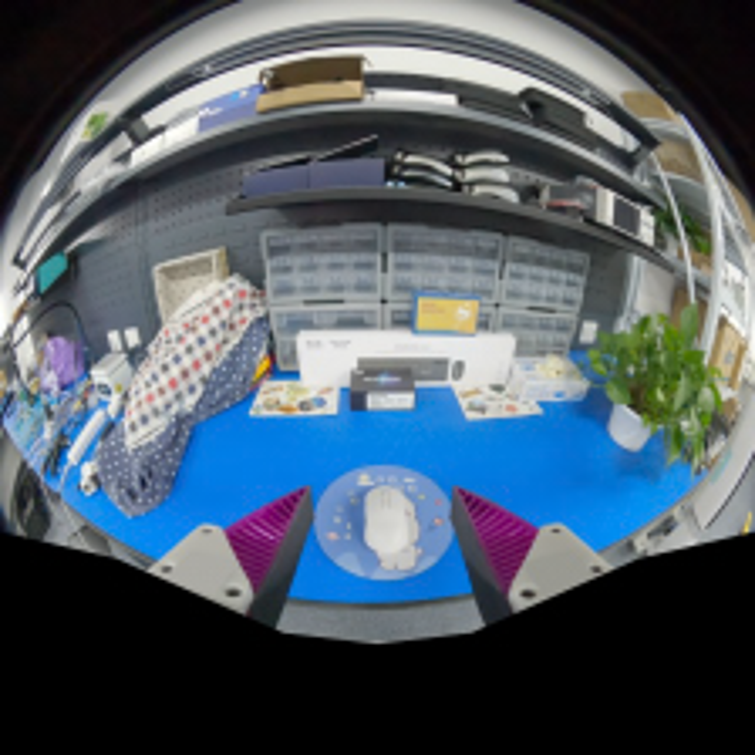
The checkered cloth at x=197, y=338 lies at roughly 22.5 in from the camera.
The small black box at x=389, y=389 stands 2.1 in high.
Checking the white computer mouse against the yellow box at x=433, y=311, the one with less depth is the white computer mouse.
